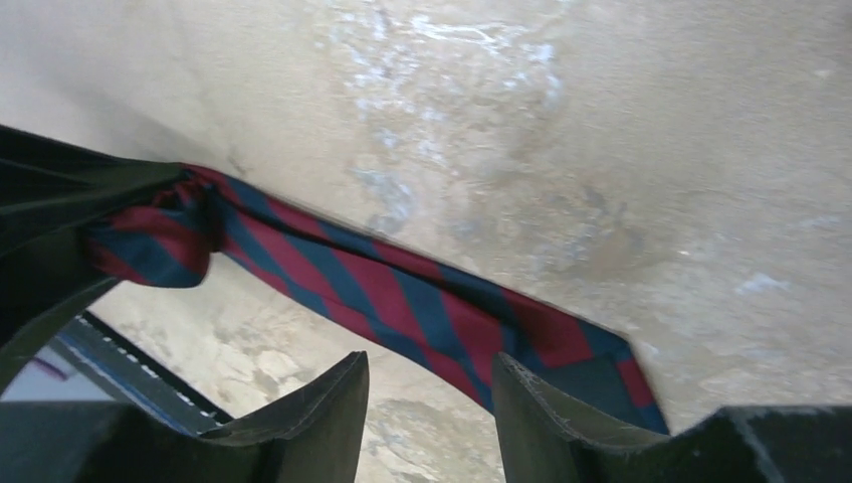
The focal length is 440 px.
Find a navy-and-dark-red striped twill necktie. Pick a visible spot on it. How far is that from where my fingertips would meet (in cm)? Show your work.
Where the fingertips would meet: at (426, 355), depth ≈ 14.6 cm
Navy-and-dark-red striped twill necktie: at (433, 312), depth ≈ 19.5 cm
Forward = object depth - fingertip depth = 19.5 - 14.6 = 4.9 cm
Right of the fingertips ≈ 0.2 cm
Down from the fingertips ≈ -0.7 cm
Straight-line distance = √(forward² + right² + down²) = √(4.9² + 0.2² + (-0.7)²) = 5.0 cm
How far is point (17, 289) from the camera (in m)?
0.20
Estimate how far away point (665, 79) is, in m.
0.12
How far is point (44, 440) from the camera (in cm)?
3.1
